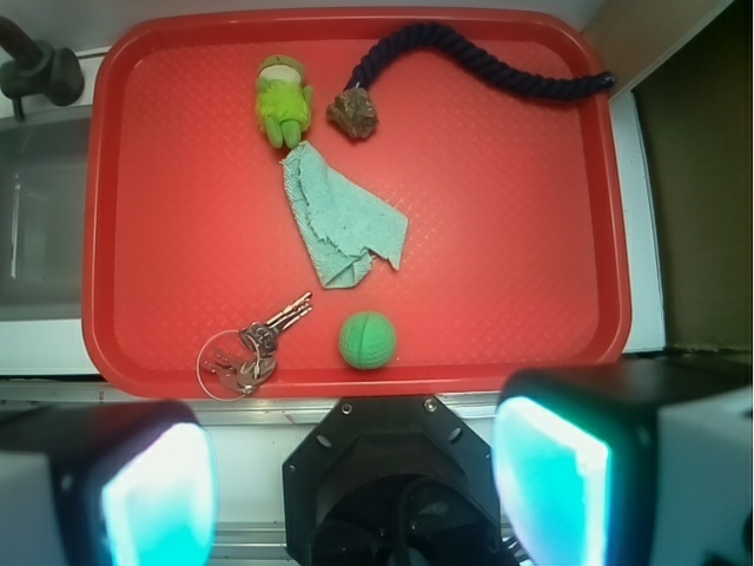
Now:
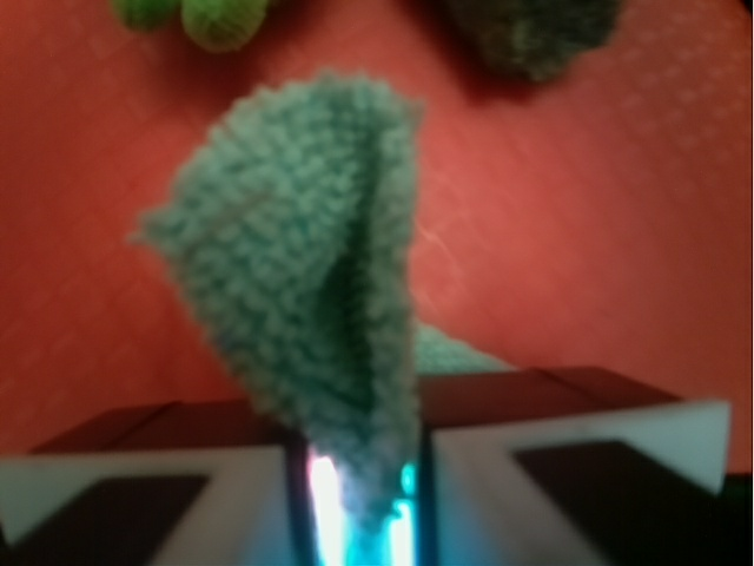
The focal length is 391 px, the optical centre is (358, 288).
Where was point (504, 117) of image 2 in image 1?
[362, 147]
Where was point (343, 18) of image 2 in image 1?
[316, 131]
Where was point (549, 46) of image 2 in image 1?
[364, 130]
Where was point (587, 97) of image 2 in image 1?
[384, 136]
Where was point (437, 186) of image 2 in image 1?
[348, 168]
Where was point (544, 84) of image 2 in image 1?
[371, 136]
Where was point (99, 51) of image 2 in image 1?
[255, 150]
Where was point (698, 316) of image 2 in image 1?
[430, 187]
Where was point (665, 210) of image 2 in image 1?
[412, 161]
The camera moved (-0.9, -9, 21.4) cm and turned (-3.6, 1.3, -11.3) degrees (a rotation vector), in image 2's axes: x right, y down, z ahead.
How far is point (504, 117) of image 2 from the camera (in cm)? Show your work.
Same point in image 1: (362, 147)
Lens distortion: small
With the camera's turn undone = (362, 147) rotated by (3.6, -1.3, 11.3) degrees = (384, 122)
Disparity in x = 384 − 504 = -120 px
Pixels from centre = 384 − 358 = 26 px
Depth = (focal length × move right − pixels from centre × move ahead) ÷ disparity = (391 × (-0.9) − 26 × 21.4) ÷ (-120) = (-351.9 − 556.4) ÷ (-120) = -908.3 ÷ (-120) = 7.6 cm
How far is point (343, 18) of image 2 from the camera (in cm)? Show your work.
Same point in image 1: (316, 131)
Lens distortion: too large to triangulate
Depth by eye ≈ 7.3 cm
